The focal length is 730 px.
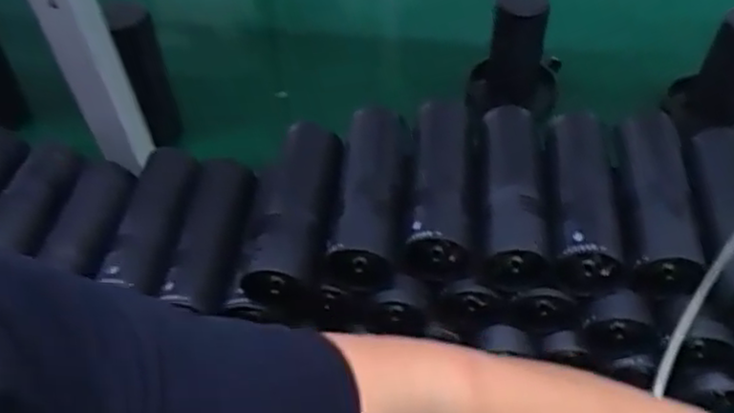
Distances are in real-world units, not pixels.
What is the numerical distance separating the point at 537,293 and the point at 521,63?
1.080 ft

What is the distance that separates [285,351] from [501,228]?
0.256 m

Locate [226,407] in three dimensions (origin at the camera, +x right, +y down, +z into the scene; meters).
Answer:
(-0.064, 0.091, 0.331)

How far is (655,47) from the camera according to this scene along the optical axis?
0.980 metres

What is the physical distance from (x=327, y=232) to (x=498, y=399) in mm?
230

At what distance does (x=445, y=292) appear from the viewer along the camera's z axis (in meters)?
0.590

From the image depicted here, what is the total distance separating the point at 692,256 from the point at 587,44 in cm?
55.2

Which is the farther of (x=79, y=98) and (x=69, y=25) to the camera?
(x=79, y=98)

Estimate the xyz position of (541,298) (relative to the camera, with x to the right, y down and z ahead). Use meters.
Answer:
(0.139, 0.073, 0.583)

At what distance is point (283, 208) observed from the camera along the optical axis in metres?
0.581

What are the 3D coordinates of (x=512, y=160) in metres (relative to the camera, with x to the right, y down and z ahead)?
(0.123, -0.039, 0.621)

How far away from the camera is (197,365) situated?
1.099 feet

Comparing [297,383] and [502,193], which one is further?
[502,193]

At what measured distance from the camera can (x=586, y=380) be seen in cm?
40.9

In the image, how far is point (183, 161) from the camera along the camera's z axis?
70.0cm

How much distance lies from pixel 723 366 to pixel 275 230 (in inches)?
14.32

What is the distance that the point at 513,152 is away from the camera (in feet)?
2.065

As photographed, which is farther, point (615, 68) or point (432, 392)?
point (615, 68)

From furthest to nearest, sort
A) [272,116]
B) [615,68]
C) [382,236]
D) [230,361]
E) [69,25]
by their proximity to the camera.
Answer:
[615,68], [272,116], [69,25], [382,236], [230,361]

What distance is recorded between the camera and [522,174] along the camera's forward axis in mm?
606

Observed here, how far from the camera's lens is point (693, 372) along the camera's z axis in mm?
583

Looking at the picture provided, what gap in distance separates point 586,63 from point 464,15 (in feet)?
0.968

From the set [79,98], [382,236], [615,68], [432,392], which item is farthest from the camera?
[615,68]
